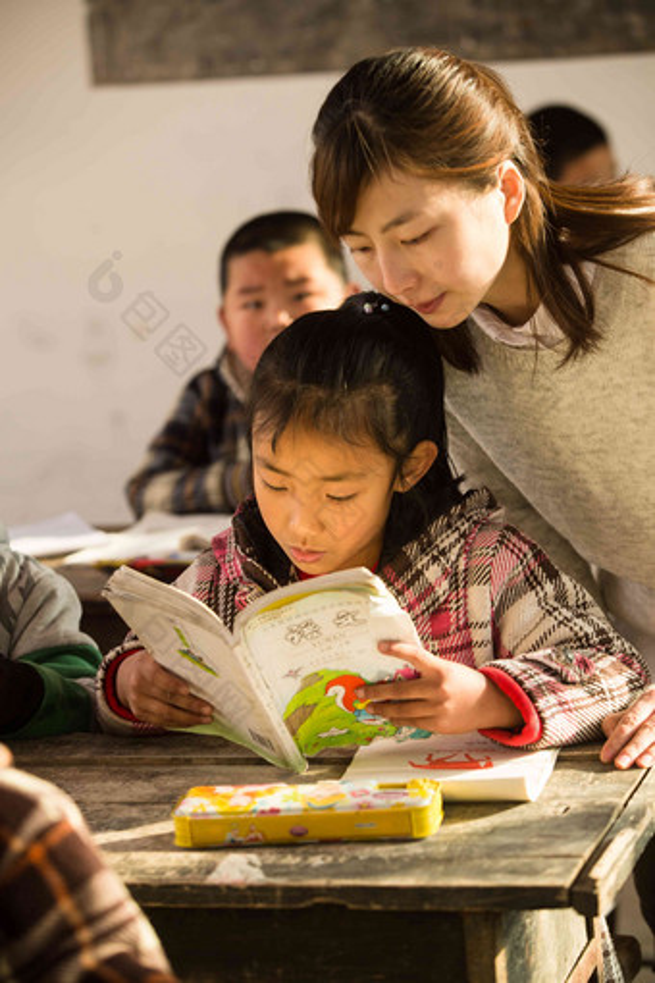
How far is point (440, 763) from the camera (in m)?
1.862
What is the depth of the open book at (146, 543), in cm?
265.5
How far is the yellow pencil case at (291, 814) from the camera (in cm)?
177.2
